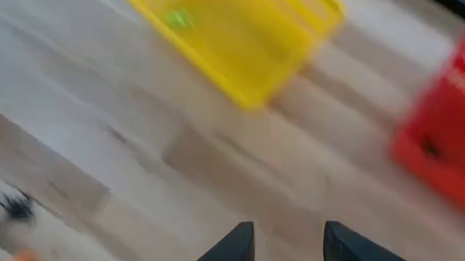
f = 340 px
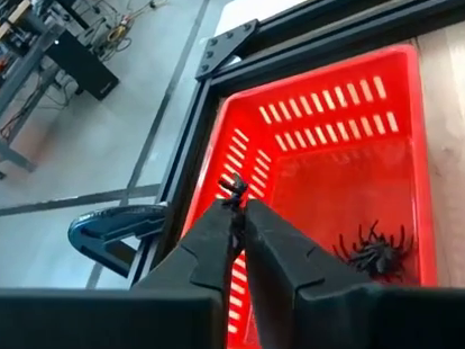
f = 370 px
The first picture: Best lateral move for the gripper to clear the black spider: right.
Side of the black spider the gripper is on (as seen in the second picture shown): left
